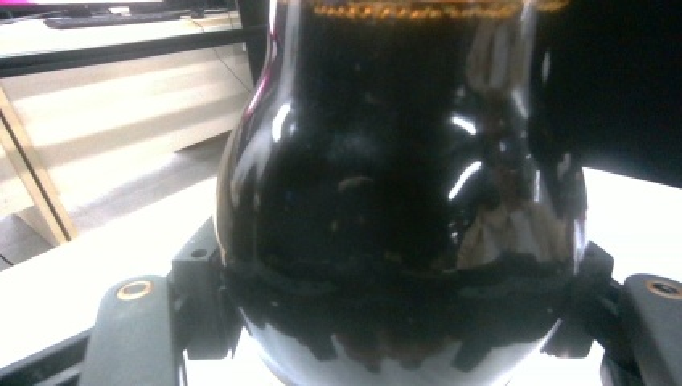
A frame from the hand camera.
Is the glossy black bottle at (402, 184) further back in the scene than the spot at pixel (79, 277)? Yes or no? No.
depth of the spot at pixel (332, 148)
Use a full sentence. Seen from the camera, the spot at pixel (332, 148) lies at a depth of 0.056 m.
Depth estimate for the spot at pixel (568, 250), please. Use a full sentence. The depth of the spot at pixel (568, 250) is 0.063 m.
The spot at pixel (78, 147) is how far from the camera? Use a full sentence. The camera sees the spot at pixel (78, 147) at a depth of 1.194 m.
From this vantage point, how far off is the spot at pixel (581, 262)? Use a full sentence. The spot at pixel (581, 262) lies at roughly 0.070 m from the camera.
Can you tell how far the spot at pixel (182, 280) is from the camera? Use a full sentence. From where the picture was taken, the spot at pixel (182, 280) is about 0.073 m away.
